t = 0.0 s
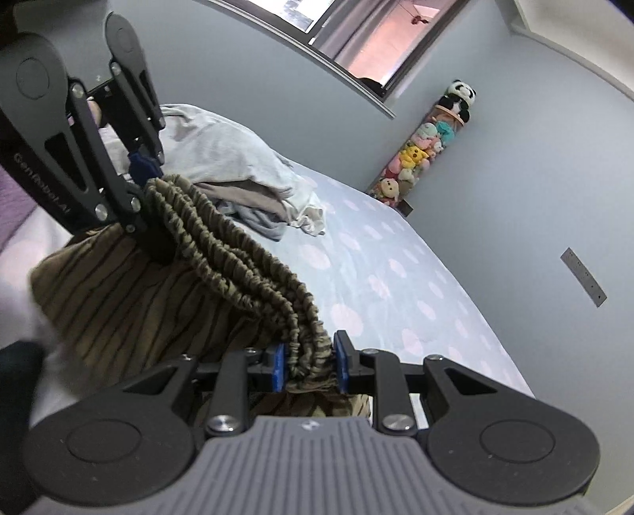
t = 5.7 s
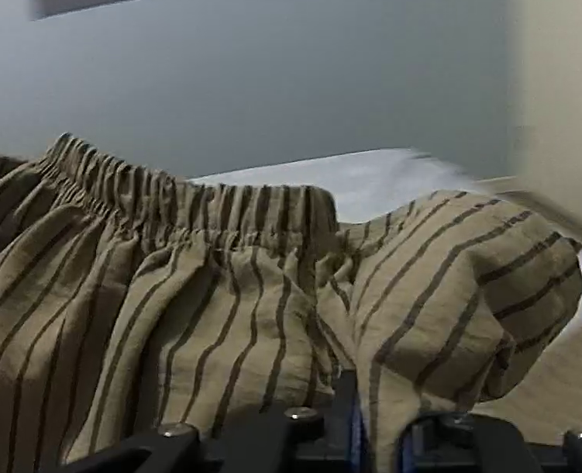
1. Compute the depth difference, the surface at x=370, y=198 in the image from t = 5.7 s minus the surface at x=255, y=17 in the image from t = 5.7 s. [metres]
-0.9 meters
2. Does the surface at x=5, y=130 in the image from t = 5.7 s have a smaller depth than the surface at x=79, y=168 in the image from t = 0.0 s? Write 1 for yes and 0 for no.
0
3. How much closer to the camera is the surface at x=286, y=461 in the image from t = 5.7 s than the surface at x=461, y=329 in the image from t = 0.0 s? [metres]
0.7 meters
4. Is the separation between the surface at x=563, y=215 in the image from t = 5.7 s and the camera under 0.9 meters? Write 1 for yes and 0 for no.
0
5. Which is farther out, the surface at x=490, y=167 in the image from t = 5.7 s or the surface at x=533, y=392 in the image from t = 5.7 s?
the surface at x=490, y=167 in the image from t = 5.7 s
